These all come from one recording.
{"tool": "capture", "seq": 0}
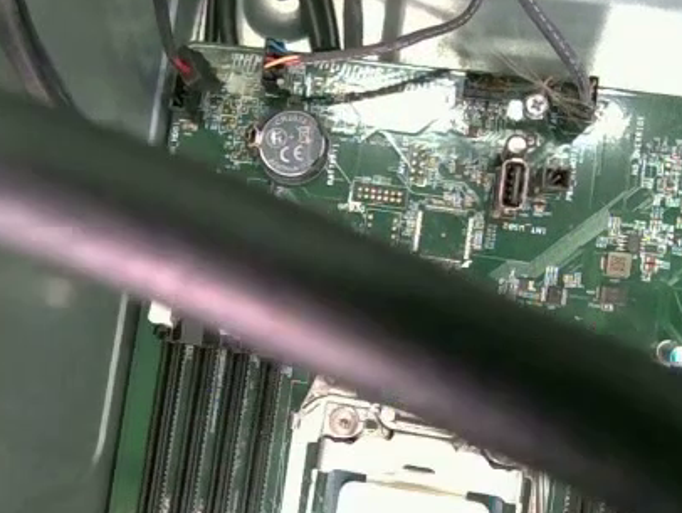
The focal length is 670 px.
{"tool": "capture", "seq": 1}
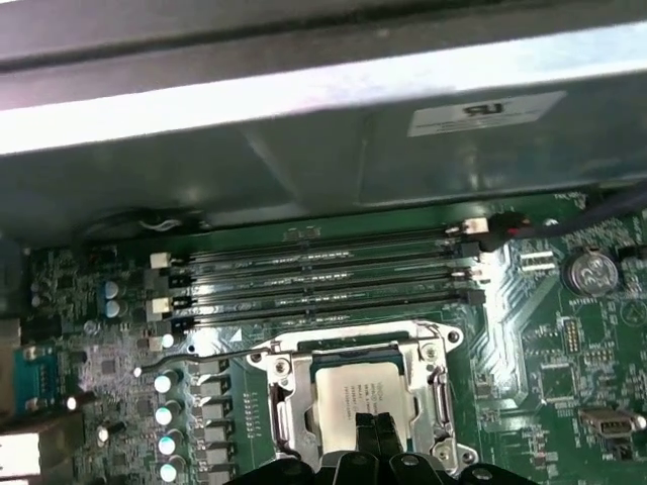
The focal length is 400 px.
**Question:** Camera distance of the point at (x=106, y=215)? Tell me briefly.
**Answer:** Measured from the camera, the point at (x=106, y=215) is 16 cm away.

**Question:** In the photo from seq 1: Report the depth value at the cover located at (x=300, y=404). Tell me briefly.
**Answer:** Along the camera's viewing axis, the cover located at (x=300, y=404) is 18 cm out.

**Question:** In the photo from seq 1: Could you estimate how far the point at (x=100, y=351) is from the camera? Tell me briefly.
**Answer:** The point at (x=100, y=351) lies at roughly 20 cm from the camera.

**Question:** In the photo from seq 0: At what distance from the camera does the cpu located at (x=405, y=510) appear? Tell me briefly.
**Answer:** The cpu located at (x=405, y=510) lies at roughly 19 cm from the camera.

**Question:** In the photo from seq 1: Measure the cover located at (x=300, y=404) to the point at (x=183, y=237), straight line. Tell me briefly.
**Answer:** Straight-line distance, the cover located at (x=300, y=404) to the point at (x=183, y=237): 10 cm.

